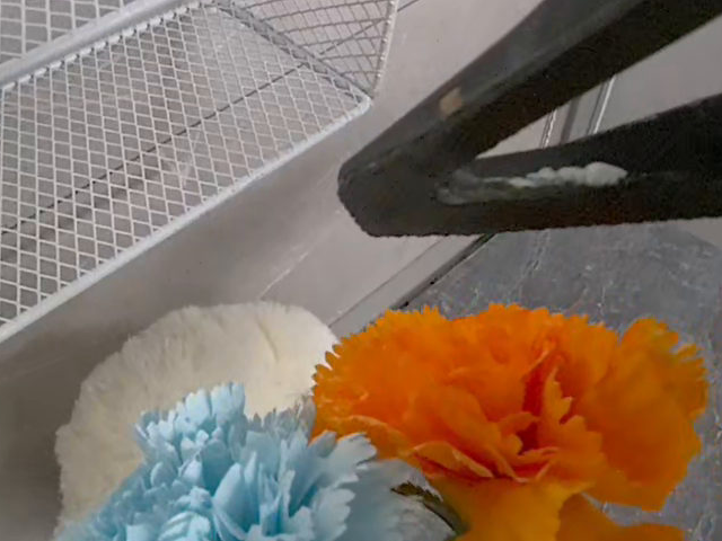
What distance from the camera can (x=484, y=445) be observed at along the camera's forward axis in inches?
5.26

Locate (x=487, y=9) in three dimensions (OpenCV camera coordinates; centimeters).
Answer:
(8.7, -18.2, 61.4)

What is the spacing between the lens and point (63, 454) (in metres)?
0.287

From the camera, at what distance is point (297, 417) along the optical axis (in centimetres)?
14.0

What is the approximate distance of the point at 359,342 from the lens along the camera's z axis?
155 millimetres

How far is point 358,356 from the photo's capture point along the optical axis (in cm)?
15.1

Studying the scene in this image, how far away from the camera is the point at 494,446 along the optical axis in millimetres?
133

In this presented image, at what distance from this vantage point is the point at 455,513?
134mm

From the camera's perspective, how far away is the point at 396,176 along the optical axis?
0.421ft

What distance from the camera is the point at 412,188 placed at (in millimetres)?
130
